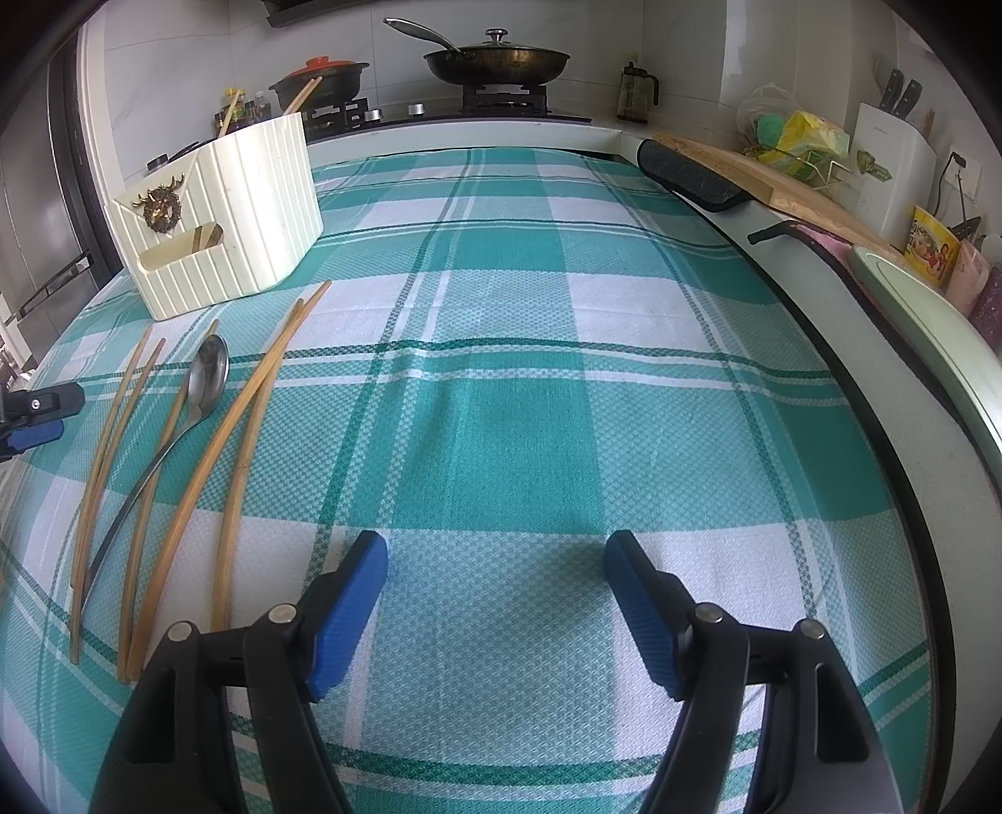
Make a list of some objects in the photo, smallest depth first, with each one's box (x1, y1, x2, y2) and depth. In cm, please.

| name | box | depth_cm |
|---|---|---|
| wooden chopstick | [210, 299, 303, 631] | 12.3 |
| metal spoon | [82, 334, 229, 602] | 15.3 |
| white knife block | [108, 115, 322, 320] | 18.9 |

